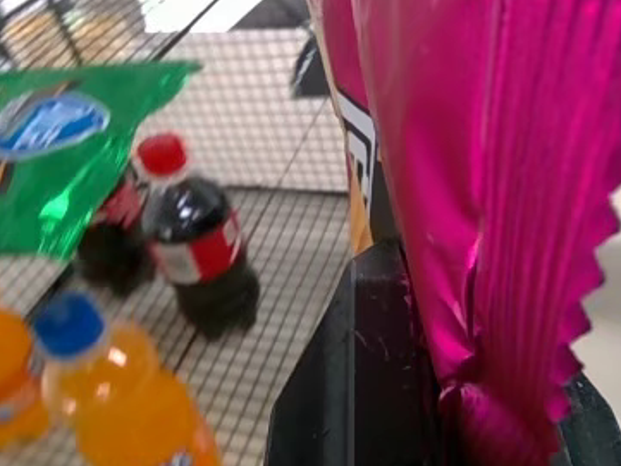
[request] Tell me if the cola bottle at <200, 246> is beyond 20 cm from the camera. (Y/N)
[reply] Y
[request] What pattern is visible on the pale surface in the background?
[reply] The surface is marked with a grid of dark lines.
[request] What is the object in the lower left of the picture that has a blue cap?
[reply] It is a bottle of orange-coloured drink.
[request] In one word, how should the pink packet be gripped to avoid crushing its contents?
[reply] Gently
